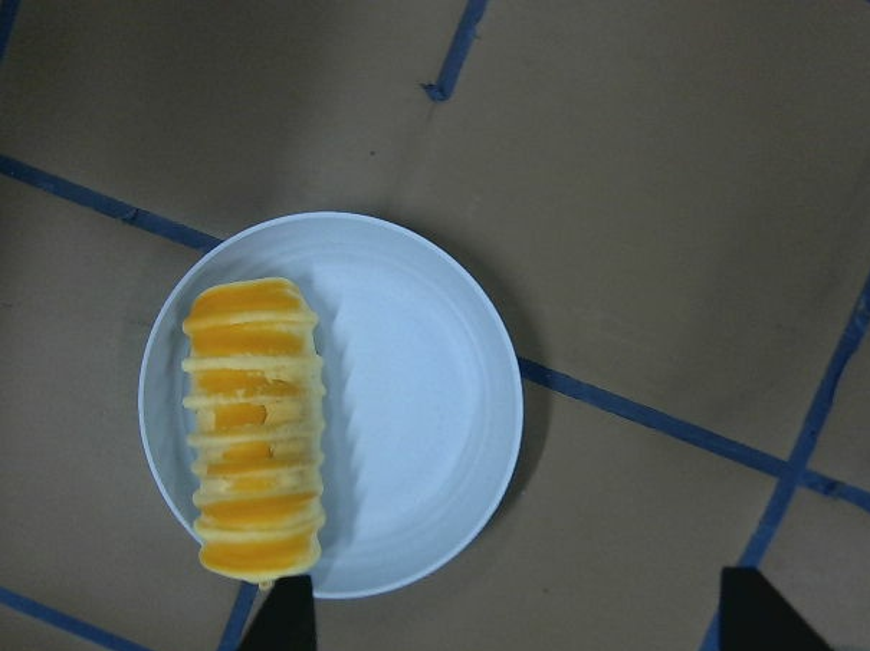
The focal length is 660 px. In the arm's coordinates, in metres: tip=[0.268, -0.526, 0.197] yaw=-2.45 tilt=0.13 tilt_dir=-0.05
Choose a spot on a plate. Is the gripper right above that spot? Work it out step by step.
Plate: at (423, 405)
Going straight down, the gripper lands at: (521, 459)
Error right in the image ≈ -0.051 m
Error up in the image ≈ 0.024 m
Image right, in the arm's axes = (cos(yaw), sin(yaw)) = (cos(-2.45), sin(-2.45)) = (-0.770, -0.638)
Image up, in the arm's axes = (-sin(yaw), cos(yaw)) = (0.638, -0.770)
Move = error right · image right + error up · image up = -0.051 · (-0.770, -0.638) + 0.024 · (0.638, -0.770) = (0.055, 0.014) m
New position = tip + move = (0.268, -0.526) + (0.055, 0.014) = (0.323, -0.512) m
Distance to move = √(0.055² + 0.014²) = 0.057 m
Lined up (within 0.02 m)? 0.057 ≥ 0.02, so no
